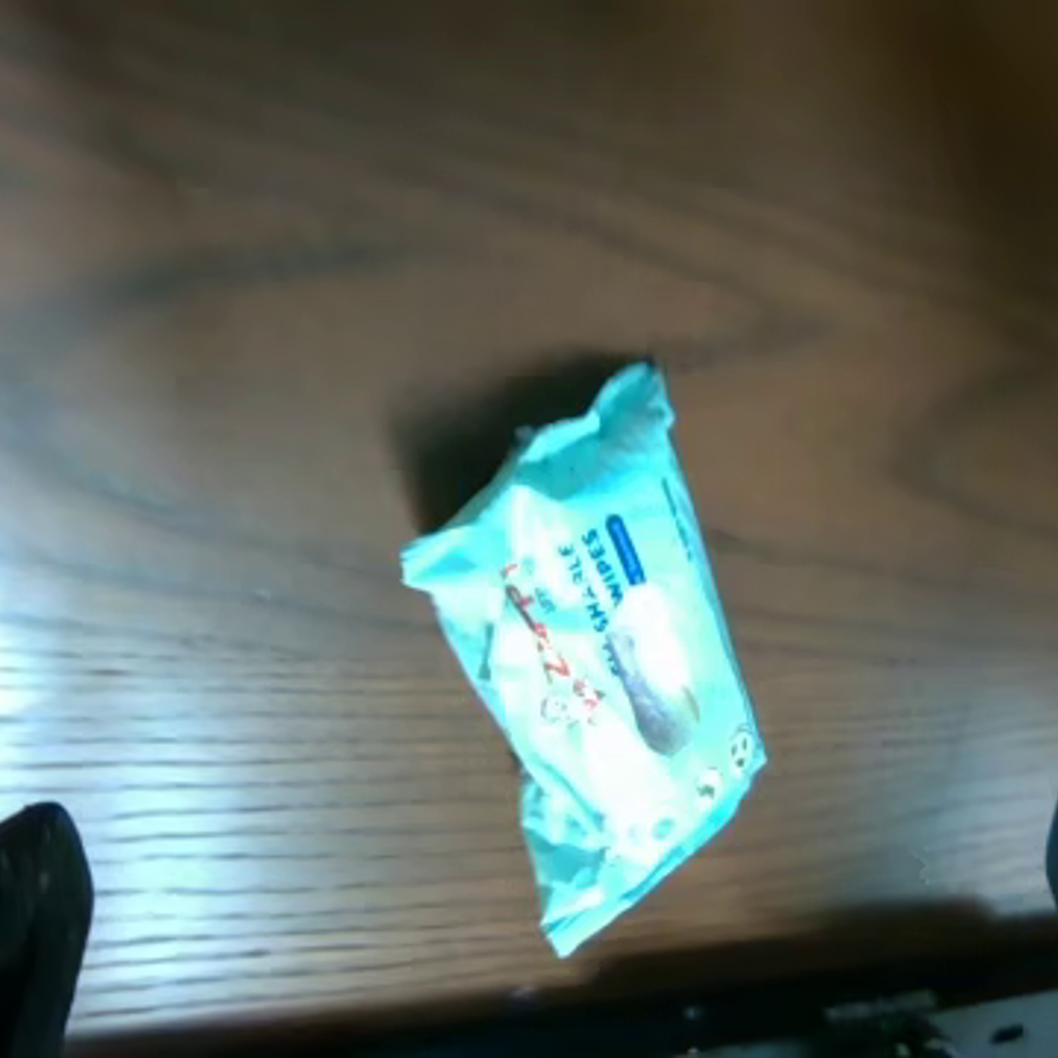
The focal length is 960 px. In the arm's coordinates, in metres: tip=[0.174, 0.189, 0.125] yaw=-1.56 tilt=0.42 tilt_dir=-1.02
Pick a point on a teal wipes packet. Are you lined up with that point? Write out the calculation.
Teal wipes packet: at (562, 574)
Going straight down, the gripper lands at: (333, 556)
Error right in the image ≈ 0.044 m
Error up in the image ≈ 0.000 m
Image right, in the arm's axes = (cos(yaw), sin(yaw)) = (cos(-1.56), sin(-1.56)) = (0.011, -1.000)
Image up, in the arm's axes = (-sin(yaw), cos(yaw)) = (1.000, 0.011)
Move = error right × image right + error up × image up = 0.044 × (0.011, -1.000) + 0.000 × (1.000, 0.011) = (0.000, -0.044) m
Goal = tip + move = (0.174, 0.189) + (0.000, -0.044) = (0.174, 0.145) m
Distance to move = √(0.000² + (-0.044)²) = 0.044 m
Lined up (within 0.02 m)? 0.044 ≥ 0.02, so no
